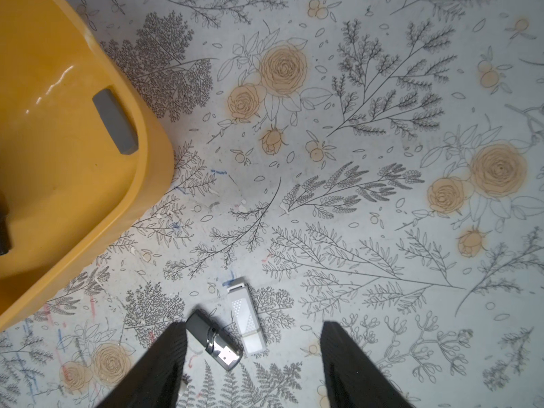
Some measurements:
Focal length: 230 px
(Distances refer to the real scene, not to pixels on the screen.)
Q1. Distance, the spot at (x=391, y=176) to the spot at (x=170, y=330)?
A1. 18.4cm

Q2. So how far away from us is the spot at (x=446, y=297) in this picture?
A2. 19.4cm

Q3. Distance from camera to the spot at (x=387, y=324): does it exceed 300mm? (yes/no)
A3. no

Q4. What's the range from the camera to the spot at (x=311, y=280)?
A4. 19.5cm

